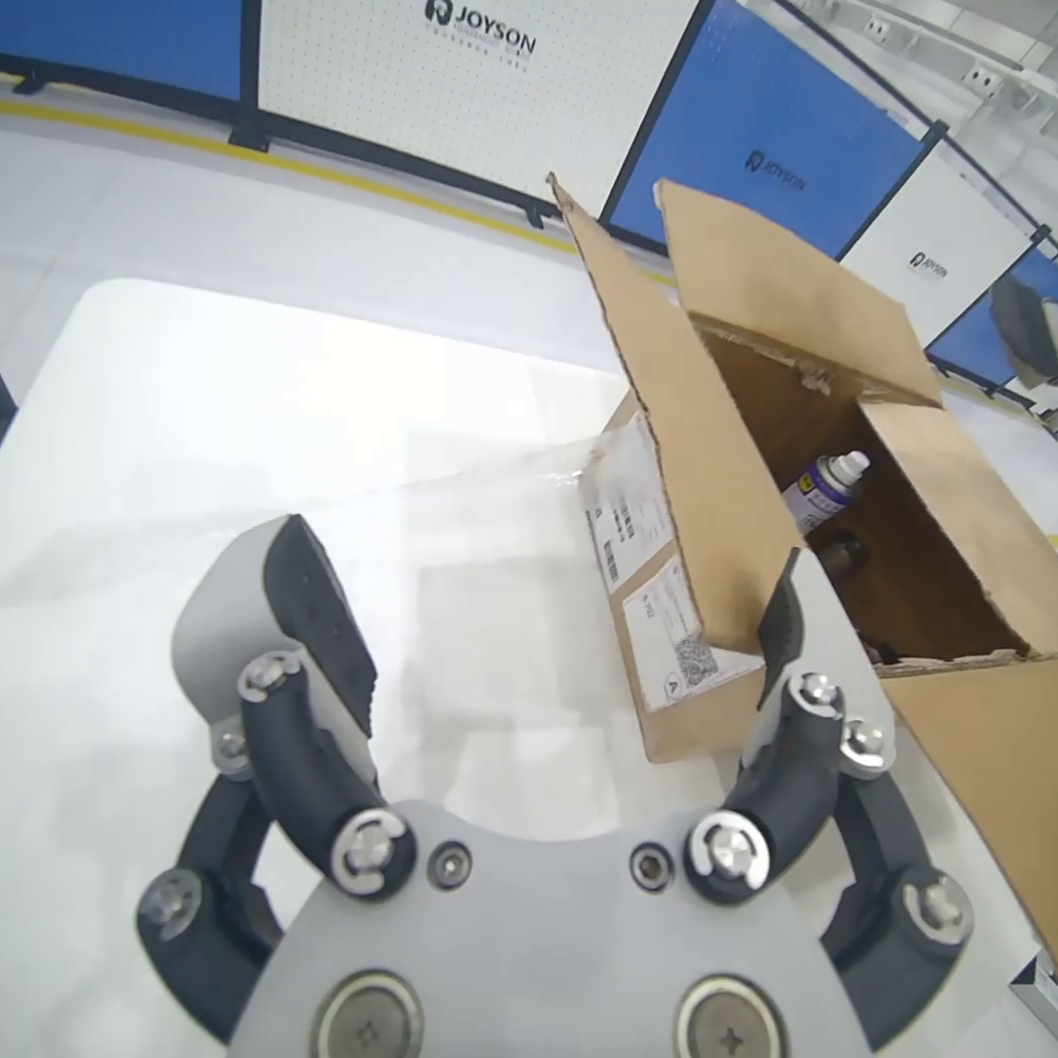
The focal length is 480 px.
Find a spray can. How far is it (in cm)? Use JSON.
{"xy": [823, 490], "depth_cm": 38.1}
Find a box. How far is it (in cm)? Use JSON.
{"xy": [782, 362], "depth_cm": 33.9}
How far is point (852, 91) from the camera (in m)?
2.022
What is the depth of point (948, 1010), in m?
0.268
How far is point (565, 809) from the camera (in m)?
0.263
